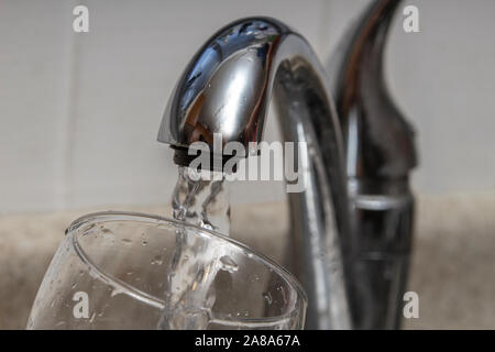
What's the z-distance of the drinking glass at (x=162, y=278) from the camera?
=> About 31.9 cm.
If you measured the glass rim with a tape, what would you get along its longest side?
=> About 7.0 cm.
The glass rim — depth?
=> About 30.0 cm.
